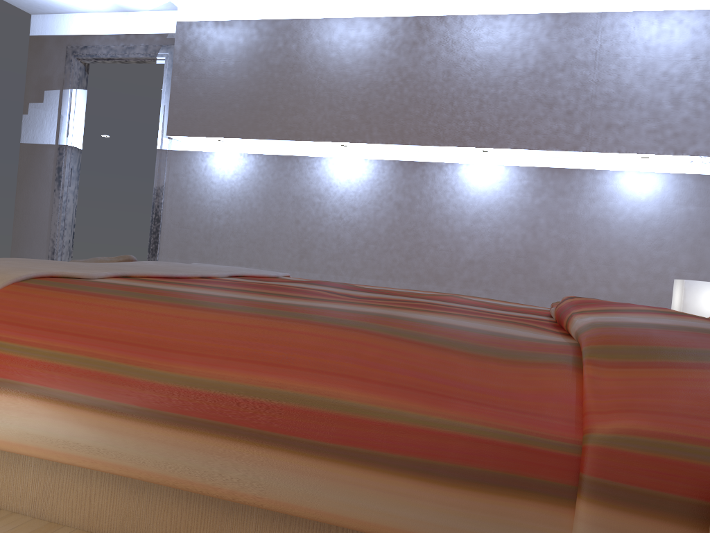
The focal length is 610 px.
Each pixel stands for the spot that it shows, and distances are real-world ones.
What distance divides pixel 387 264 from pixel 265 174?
113cm

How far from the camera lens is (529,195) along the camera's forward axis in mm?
3966

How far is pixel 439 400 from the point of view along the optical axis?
104 cm

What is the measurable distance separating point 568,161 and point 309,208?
177 centimetres

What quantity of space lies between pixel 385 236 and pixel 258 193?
1.01 metres

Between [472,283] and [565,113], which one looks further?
[472,283]

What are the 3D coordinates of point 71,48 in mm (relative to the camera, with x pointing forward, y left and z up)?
(4997, 2308, 1767)

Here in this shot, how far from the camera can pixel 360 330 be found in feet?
3.91

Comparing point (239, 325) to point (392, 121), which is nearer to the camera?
point (239, 325)

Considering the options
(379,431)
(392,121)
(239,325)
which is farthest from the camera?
(392,121)

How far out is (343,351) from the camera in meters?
1.14

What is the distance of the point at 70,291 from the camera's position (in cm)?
139

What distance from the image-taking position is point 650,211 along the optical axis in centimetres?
376

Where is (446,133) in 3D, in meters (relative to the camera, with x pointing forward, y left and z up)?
(3.90, -0.58, 0.84)

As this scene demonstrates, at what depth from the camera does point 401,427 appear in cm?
103

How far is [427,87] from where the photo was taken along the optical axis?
12.9ft

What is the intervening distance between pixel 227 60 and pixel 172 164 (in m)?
0.92

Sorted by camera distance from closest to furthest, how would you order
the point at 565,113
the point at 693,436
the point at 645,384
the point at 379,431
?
the point at 693,436
the point at 645,384
the point at 379,431
the point at 565,113

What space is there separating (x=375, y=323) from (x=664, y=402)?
54 centimetres

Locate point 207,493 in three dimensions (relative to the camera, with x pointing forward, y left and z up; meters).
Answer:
(1.13, 0.27, -0.42)

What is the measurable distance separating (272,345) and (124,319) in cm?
35

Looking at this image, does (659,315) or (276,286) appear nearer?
(659,315)

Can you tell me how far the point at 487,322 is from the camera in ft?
4.64
